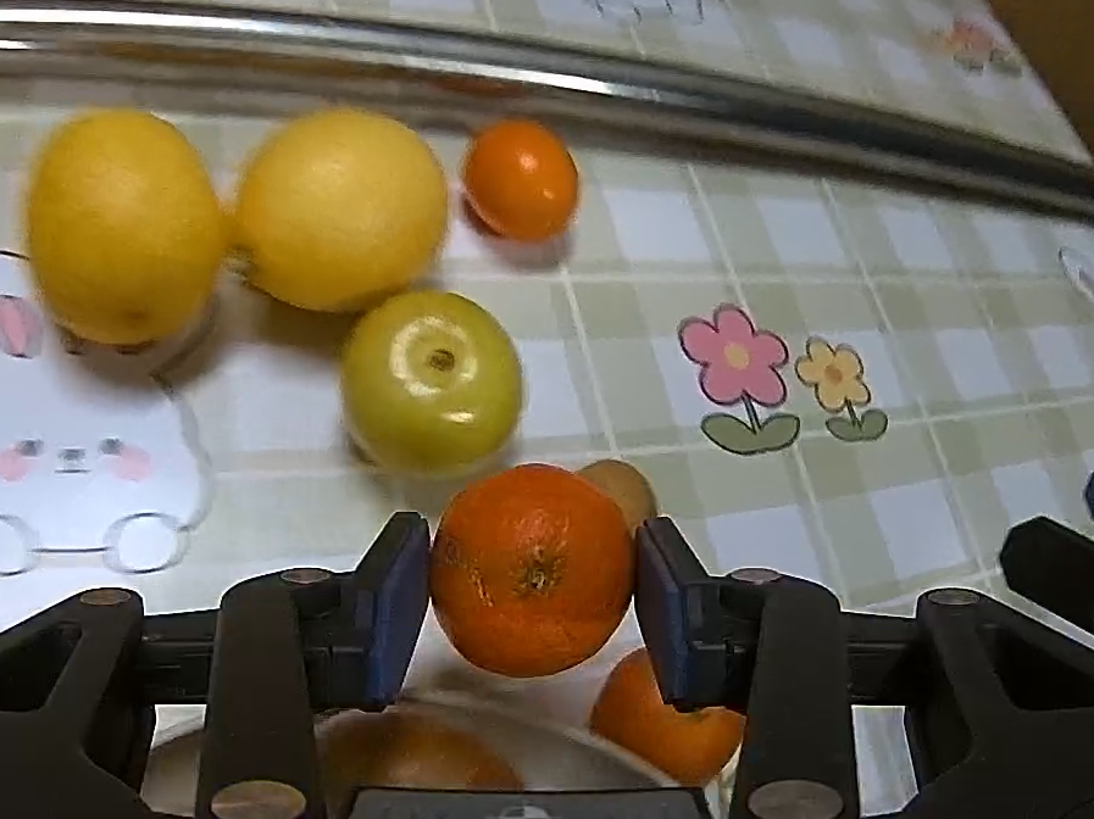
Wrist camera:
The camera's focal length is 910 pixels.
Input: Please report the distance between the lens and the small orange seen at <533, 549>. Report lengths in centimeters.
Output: Its depth is about 13.2cm.
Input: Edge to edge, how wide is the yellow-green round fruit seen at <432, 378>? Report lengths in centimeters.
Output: 4.3cm, roughly.
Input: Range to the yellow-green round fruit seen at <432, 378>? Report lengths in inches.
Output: I'd say 8.1in.
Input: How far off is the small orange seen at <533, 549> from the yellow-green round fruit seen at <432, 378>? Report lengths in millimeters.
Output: Looks like 79mm.
